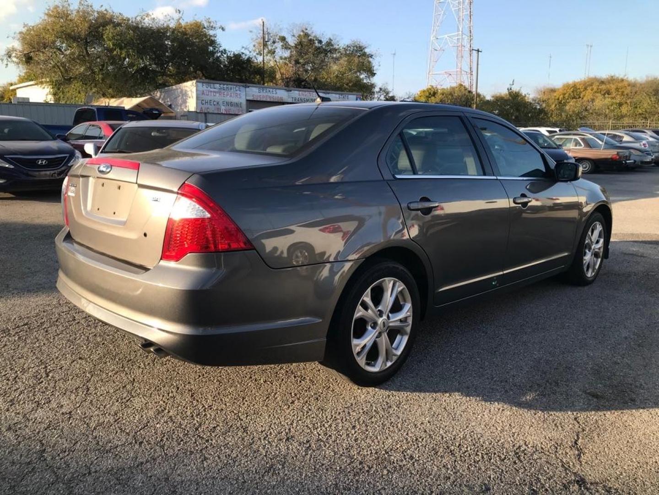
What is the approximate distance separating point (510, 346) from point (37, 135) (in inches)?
401

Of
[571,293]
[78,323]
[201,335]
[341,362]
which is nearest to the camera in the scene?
[201,335]

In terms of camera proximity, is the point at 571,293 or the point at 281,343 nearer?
the point at 281,343

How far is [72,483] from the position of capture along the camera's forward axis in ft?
7.47

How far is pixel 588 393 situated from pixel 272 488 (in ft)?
6.61

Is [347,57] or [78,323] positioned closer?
[78,323]

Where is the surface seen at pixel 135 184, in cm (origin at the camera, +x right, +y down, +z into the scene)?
(-100, -33, 279)

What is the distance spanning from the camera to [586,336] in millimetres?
4094

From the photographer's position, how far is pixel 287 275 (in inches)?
105

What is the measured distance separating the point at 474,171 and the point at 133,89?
3909 centimetres

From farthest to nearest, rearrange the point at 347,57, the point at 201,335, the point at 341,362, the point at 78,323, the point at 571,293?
1. the point at 347,57
2. the point at 571,293
3. the point at 78,323
4. the point at 341,362
5. the point at 201,335

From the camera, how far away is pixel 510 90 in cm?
4778

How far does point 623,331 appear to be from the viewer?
4211mm

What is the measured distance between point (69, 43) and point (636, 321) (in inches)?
1563

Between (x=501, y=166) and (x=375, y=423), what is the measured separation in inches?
91.8

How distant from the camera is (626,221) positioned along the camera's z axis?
377 inches

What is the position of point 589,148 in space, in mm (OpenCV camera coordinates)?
(9921, -3778, 20688)

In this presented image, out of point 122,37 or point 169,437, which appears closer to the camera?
point 169,437

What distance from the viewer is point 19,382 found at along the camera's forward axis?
311 cm

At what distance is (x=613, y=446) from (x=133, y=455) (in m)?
2.33

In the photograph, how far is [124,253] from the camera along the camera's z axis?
2820 mm

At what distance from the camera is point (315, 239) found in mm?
2750

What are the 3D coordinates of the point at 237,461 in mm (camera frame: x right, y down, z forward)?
(-418, 974, 2471)
